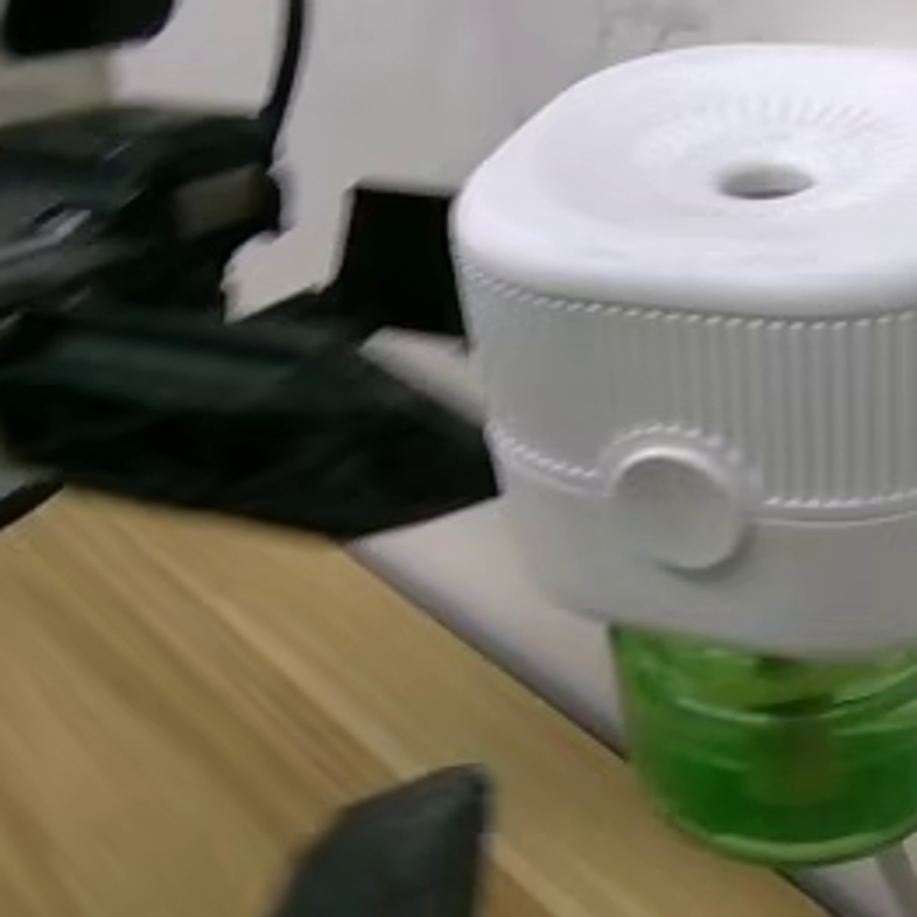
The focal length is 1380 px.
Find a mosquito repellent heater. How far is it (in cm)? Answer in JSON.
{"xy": [764, 271], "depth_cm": 11.3}
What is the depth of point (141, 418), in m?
0.20
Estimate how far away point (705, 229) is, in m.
0.12
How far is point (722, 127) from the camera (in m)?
0.14
